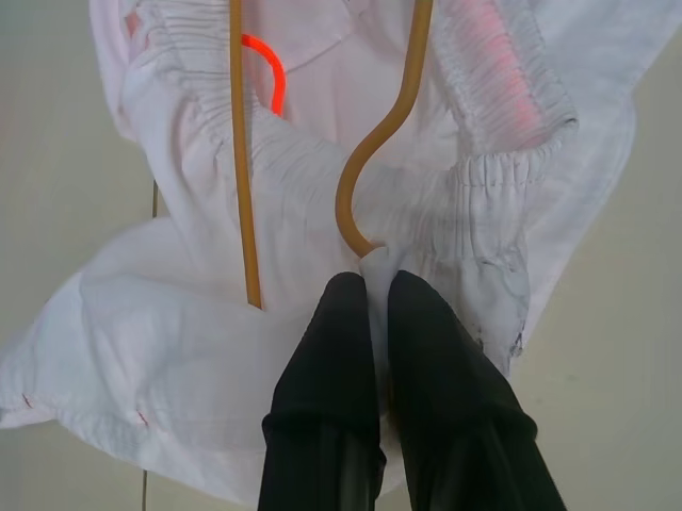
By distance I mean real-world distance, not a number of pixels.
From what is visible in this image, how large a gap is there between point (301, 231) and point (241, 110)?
60mm

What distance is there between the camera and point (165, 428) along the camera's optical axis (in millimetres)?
180

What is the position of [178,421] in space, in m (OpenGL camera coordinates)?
(-0.068, -0.068, -0.176)

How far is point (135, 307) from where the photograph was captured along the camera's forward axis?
189 millimetres

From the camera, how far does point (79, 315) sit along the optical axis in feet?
0.691

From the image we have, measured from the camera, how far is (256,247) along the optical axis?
0.158 m

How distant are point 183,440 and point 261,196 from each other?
0.109m

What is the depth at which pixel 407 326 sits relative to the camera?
71mm

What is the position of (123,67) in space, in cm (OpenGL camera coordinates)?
(-9.9, 8.8, -19.2)

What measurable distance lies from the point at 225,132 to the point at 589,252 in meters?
0.147

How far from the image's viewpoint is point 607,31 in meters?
0.150

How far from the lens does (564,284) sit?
0.156m

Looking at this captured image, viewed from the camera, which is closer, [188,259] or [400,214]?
[400,214]

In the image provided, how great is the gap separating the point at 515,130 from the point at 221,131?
0.360 ft

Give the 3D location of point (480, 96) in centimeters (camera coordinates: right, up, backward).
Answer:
(3.9, 4.5, -11.6)

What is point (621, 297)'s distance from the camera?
15.5 cm

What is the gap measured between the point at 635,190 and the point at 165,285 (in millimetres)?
195

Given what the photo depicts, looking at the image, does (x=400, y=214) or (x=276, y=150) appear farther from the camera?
(x=276, y=150)

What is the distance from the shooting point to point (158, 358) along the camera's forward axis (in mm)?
183

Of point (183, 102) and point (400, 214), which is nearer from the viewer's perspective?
point (400, 214)

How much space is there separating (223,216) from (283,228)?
0.034m
